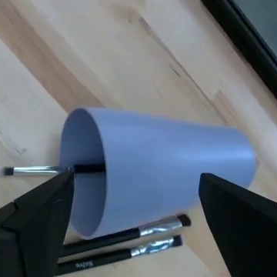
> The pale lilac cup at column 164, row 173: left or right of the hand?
The pale lilac cup at column 164, row 173 lies to the gripper's right.
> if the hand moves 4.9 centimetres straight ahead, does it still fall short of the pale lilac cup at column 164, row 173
no
